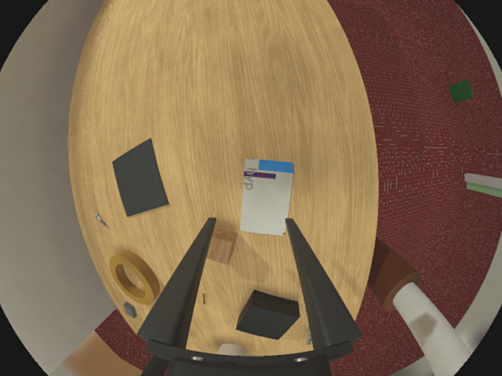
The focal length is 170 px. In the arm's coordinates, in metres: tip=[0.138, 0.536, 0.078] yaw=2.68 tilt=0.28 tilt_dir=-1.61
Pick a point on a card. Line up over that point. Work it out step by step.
Card: at (266, 196)
Spot straight below the gripper: (255, 206)
Offset right in the picture ≈ 0.012 m
Offset up in the picture ≈ 0.012 m
Picture right, in the arm's axes = (cos(yaw), sin(yaw)) = (cos(2.68), sin(2.68)) = (-0.895, 0.445)
Picture up, in the arm's axes = (-sin(yaw), cos(yaw)) = (-0.445, -0.895)
Move = offset right × picture right + offset up × picture up = 0.012 × (-0.895, 0.445) + 0.012 × (-0.445, -0.895) = (-0.016, -0.005) m
Target = tip + move = (0.138, 0.536) + (-0.016, -0.005) = (0.122, 0.531) m
Distance to move = √((-0.016)² + (-0.005)²) = 0.017 m
Lined up to begin with (within 0.02 m)? 0.017 < 0.02, so yes
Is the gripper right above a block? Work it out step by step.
Block: at (222, 245)
Spot straight below the gripper: (255, 206)
Offset right in the picture ≈ -0.032 m
Offset up in the picture ≈ -0.038 m
Picture right, in the arm's axes = (cos(yaw), sin(yaw)) = (cos(2.68), sin(2.68)) = (-0.895, 0.445)
Picture up, in the arm's axes = (-sin(yaw), cos(yaw)) = (-0.445, -0.895)
Move = offset right × picture right + offset up × picture up = -0.032 × (-0.895, 0.445) + (-0.038) × (-0.445, -0.895) = (0.046, 0.020) m
Target = tip + move = (0.138, 0.536) + (0.046, 0.020) = (0.184, 0.556) m
Distance to move = √(0.046² + 0.020²) = 0.050 m
Lined up (within 0.02 m)? 0.050 ≥ 0.02, so no
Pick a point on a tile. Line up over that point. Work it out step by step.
Tile: at (140, 179)
Spot straight below the gripper: (255, 206)
Offset right in the picture ≈ -0.163 m
Offset up in the picture ≈ 0.027 m
Picture right, in the arm's axes = (cos(yaw), sin(yaw)) = (cos(2.68), sin(2.68)) = (-0.895, 0.445)
Picture up, in the arm's axes = (-sin(yaw), cos(yaw)) = (-0.445, -0.895)
Move = offset right × picture right + offset up × picture up = -0.163 × (-0.895, 0.445) + 0.027 × (-0.445, -0.895) = (0.134, -0.097) m
Target = tip + move = (0.138, 0.536) + (0.134, -0.097) = (0.272, 0.439) m
Distance to move = √(0.134² + (-0.097)²) = 0.165 m
Lined up to begin with (within 0.02 m)? 0.165 ≥ 0.02, so no
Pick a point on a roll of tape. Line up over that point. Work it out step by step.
Roll of tape: at (141, 272)
Spot straight below the gripper: (255, 206)
Offset right in the picture ≈ -0.176 m
Offset up in the picture ≈ -0.119 m
Picture right, in the arm's axes = (cos(yaw), sin(yaw)) = (cos(2.68), sin(2.68)) = (-0.895, 0.445)
Picture up, in the arm's axes = (-sin(yaw), cos(yaw)) = (-0.445, -0.895)
Move = offset right × picture right + offset up × picture up = -0.176 × (-0.895, 0.445) + (-0.119) × (-0.445, -0.895) = (0.210, 0.028) m
Target = tip + move = (0.138, 0.536) + (0.210, 0.028) = (0.348, 0.564) m
Distance to move = √(0.210² + 0.028²) = 0.212 m
Lined up to begin with (within 0.02 m)? 0.212 ≥ 0.02, so no
